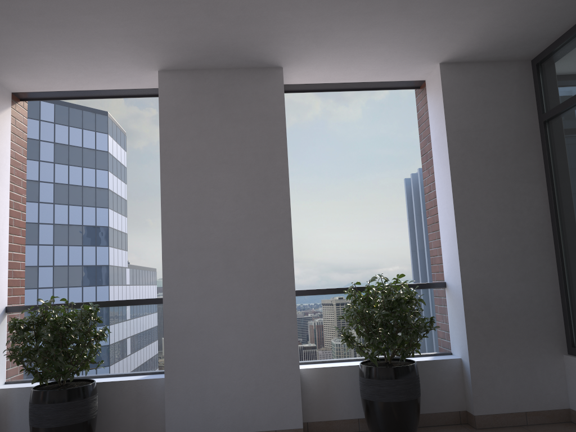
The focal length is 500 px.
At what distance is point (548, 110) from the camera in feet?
13.2

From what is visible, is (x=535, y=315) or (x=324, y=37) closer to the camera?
(x=324, y=37)

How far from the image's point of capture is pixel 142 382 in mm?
3799

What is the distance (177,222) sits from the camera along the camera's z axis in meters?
3.83

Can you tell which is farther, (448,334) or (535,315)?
(448,334)

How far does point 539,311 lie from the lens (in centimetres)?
390

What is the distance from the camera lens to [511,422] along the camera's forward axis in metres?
3.77

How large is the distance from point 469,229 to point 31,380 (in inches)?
144

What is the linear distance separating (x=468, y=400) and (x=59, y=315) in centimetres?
306

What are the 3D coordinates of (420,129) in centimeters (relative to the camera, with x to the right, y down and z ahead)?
(124, -81, 468)

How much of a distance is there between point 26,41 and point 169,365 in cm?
249

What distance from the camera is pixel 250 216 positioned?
3.87 metres

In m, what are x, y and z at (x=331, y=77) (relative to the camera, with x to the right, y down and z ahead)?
(0.38, -1.19, 4.31)

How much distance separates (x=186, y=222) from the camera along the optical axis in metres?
3.84

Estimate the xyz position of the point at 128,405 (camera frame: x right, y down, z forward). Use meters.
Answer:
(-1.21, 1.44, 3.77)

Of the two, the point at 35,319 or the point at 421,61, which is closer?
the point at 35,319

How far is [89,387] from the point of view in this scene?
136 inches

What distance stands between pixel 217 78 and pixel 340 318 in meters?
2.13

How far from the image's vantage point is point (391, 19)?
134 inches

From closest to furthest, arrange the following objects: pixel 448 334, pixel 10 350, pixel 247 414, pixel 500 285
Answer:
pixel 10 350 → pixel 247 414 → pixel 500 285 → pixel 448 334

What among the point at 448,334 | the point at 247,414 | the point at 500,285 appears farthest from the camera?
the point at 448,334

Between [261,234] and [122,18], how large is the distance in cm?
177

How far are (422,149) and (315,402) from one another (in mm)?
2432
